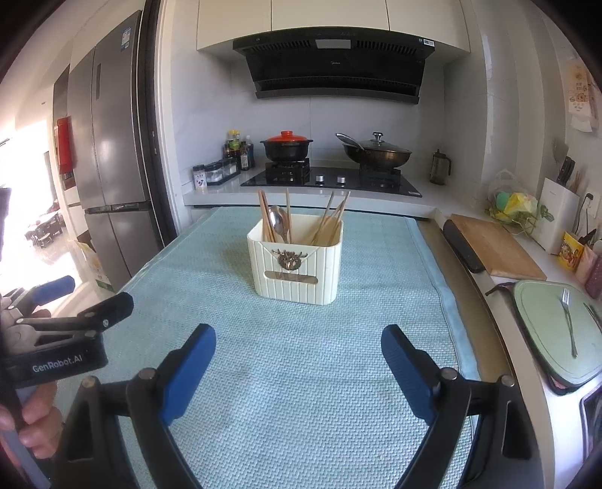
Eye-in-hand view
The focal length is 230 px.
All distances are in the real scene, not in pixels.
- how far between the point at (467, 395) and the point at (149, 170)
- 1103 mm.
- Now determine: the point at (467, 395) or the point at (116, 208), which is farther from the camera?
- The point at (116, 208).
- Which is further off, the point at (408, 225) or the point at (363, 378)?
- The point at (408, 225).
